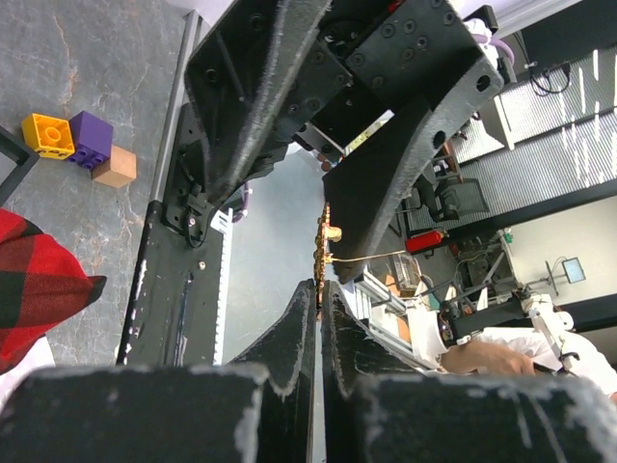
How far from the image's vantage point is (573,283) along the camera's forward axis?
3973 millimetres

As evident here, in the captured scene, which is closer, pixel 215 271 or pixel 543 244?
pixel 215 271

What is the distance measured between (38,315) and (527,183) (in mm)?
4498

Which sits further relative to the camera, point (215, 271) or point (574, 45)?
point (574, 45)

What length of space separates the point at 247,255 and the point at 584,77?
15.440ft

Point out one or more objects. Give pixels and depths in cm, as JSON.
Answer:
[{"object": "brooch", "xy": [324, 246], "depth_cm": 14.6}]

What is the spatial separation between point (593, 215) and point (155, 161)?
4549 millimetres

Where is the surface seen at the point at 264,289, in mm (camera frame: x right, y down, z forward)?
(-64, 86, 617)

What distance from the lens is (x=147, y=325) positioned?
430 mm

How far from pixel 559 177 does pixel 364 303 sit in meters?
3.90

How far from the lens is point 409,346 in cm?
102.5

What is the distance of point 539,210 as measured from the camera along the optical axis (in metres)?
4.00

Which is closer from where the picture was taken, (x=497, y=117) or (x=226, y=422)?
(x=226, y=422)

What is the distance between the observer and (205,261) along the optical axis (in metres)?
0.53

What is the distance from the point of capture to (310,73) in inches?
7.62

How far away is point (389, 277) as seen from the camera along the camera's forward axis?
2.58 metres

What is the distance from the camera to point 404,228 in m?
4.29

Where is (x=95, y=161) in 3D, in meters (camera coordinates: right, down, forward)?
(-0.208, -0.069, 0.415)
